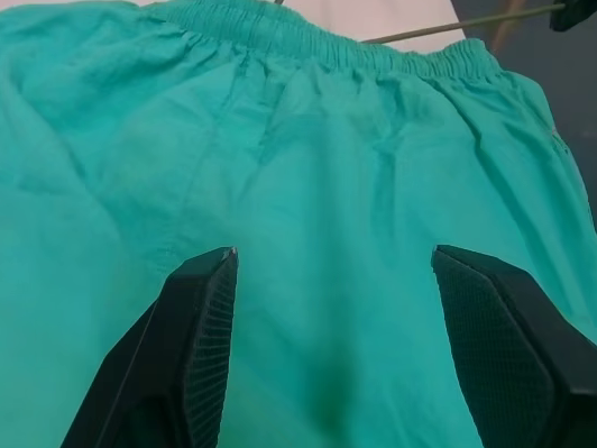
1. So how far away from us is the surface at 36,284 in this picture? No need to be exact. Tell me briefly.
Looking through the camera, the surface at 36,284 is about 16 cm away.
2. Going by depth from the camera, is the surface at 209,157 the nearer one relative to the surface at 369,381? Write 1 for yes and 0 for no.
0
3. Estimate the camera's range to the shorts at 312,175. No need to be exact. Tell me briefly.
Relative to the camera, the shorts at 312,175 sits at a depth of 20 cm.
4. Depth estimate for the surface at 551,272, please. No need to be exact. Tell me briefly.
Along the camera's viewing axis, the surface at 551,272 is 20 cm out.
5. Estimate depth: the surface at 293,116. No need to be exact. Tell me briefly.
The surface at 293,116 sits 22 cm from the camera.
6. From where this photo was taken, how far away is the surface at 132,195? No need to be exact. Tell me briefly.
Along the camera's viewing axis, the surface at 132,195 is 18 cm out.
